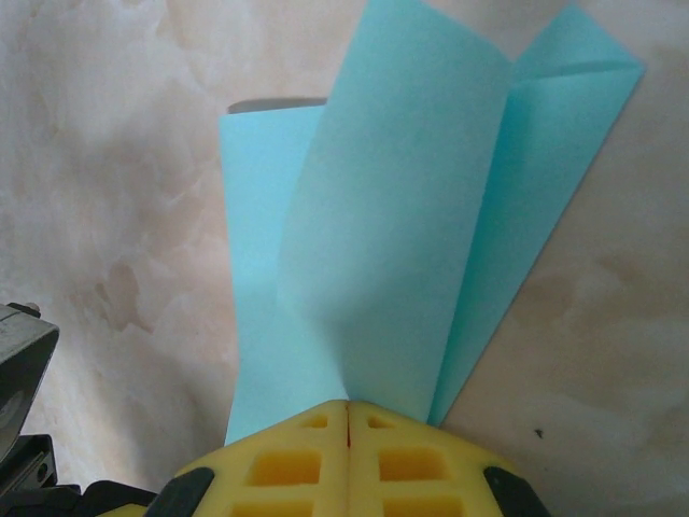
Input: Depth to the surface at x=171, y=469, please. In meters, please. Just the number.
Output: 0.162
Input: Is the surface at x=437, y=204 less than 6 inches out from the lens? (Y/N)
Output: Y
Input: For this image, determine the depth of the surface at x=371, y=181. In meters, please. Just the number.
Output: 0.078
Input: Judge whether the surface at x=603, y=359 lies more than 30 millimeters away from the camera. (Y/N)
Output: Y
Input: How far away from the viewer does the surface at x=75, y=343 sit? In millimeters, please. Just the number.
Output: 206
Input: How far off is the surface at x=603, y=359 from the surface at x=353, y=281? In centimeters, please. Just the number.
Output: 4.5
